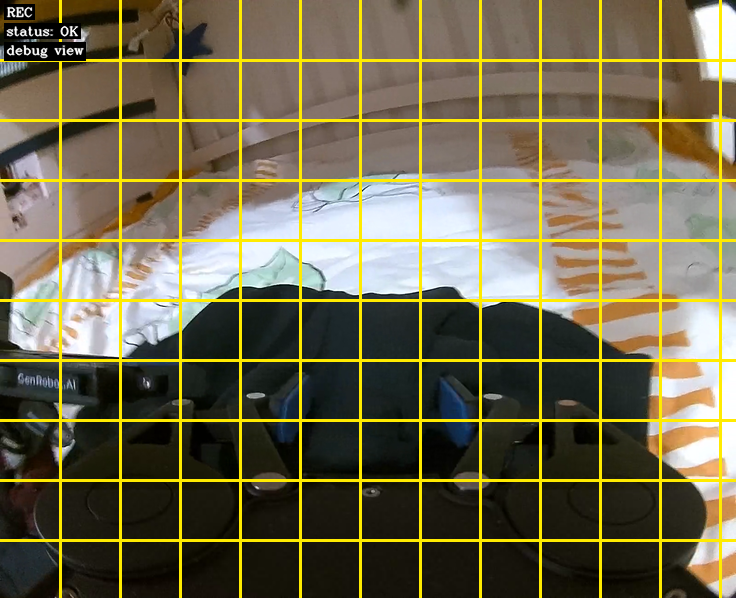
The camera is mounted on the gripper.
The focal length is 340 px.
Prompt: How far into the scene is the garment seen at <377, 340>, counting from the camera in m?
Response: 0.210

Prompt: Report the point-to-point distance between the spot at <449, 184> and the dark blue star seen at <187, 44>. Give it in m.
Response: 1.229

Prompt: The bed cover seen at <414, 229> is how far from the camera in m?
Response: 0.463

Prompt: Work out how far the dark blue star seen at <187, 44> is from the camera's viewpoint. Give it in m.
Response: 0.909

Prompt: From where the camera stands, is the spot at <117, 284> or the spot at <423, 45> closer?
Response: spot at <117, 284>

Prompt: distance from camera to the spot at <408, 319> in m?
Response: 0.222

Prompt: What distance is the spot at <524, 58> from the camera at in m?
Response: 0.729

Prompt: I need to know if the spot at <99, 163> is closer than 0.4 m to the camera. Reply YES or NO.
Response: NO

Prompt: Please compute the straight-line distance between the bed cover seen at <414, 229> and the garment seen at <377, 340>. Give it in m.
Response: 0.287

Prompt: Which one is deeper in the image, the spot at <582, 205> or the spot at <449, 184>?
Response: spot at <449, 184>

